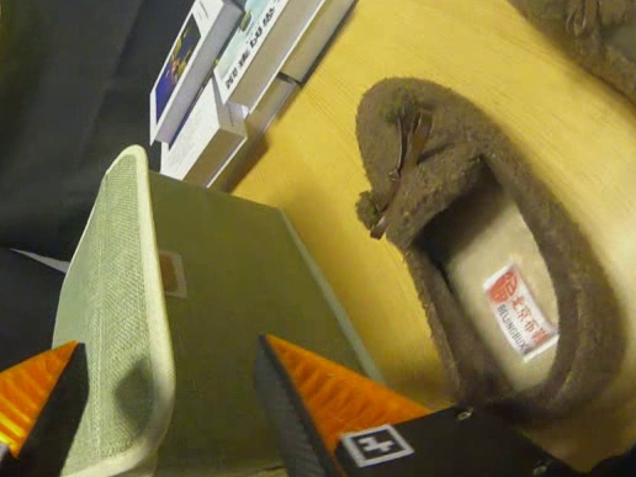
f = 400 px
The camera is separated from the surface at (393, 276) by 27.7 cm.
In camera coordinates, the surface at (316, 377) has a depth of 12.2 cm.
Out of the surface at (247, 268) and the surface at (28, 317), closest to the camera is the surface at (247, 268).
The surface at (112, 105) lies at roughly 69.9 cm from the camera.
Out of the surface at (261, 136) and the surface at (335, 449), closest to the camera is the surface at (335, 449).
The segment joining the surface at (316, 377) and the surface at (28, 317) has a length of 97.8 cm.
